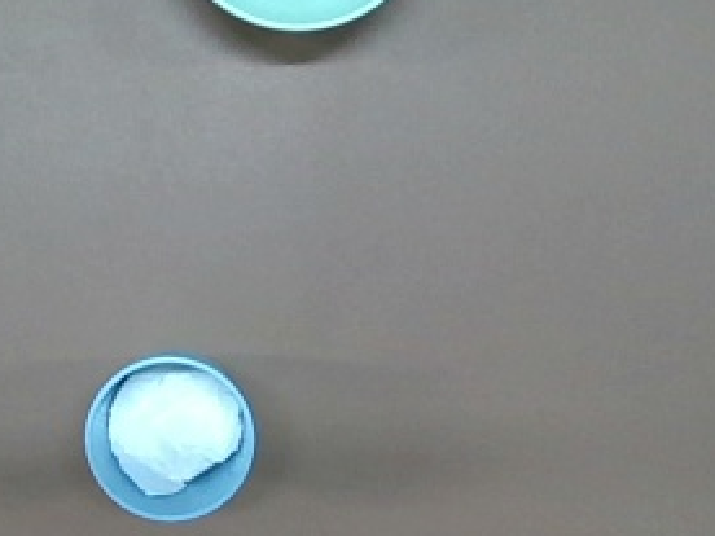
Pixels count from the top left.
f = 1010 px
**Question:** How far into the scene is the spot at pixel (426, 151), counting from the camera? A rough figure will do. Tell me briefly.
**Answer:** The spot at pixel (426, 151) sits 57 cm from the camera.

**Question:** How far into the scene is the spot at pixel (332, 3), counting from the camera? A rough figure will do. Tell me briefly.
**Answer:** The spot at pixel (332, 3) sits 54 cm from the camera.

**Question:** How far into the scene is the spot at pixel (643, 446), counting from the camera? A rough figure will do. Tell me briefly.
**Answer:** The spot at pixel (643, 446) sits 60 cm from the camera.

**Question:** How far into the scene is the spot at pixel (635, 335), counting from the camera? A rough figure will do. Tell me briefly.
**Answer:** The spot at pixel (635, 335) sits 60 cm from the camera.

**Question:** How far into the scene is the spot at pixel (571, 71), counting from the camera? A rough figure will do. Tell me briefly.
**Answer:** The spot at pixel (571, 71) sits 59 cm from the camera.

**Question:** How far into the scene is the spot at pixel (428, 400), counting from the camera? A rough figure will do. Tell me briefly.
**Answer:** The spot at pixel (428, 400) sits 58 cm from the camera.

